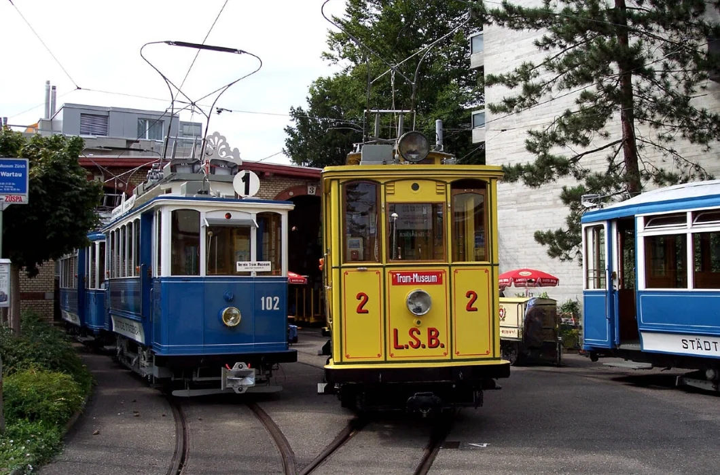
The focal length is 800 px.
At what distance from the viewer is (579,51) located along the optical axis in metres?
16.5

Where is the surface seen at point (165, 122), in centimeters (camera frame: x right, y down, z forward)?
(-1107, -655, 4553)

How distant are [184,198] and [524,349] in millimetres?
8431

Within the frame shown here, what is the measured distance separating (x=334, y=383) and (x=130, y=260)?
231 inches

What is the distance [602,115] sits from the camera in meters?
16.7

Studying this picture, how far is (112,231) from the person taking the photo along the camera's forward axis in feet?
49.3

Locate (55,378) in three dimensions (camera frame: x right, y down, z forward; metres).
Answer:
(-3.71, 1.73, 9.75)

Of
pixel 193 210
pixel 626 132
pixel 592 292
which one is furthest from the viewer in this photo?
pixel 626 132

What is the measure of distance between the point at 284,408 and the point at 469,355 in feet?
10.7

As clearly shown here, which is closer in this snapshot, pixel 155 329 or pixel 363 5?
pixel 155 329

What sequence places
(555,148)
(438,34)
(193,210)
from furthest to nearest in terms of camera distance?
1. (438,34)
2. (555,148)
3. (193,210)

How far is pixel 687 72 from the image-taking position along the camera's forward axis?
16516mm

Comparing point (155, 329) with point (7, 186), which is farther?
point (155, 329)

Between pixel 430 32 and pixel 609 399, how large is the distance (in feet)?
95.6

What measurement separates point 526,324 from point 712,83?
7.48 m

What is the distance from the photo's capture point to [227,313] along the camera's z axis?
10.9 metres

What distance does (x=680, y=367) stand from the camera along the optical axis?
1168 cm

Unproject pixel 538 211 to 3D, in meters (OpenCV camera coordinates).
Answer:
(5.32, -0.78, 23.78)

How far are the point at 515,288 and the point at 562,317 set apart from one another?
3.16 meters

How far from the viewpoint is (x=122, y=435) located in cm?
868

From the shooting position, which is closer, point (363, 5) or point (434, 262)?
point (434, 262)

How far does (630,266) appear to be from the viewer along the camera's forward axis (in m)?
13.1

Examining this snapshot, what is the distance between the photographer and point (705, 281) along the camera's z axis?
36.9 ft
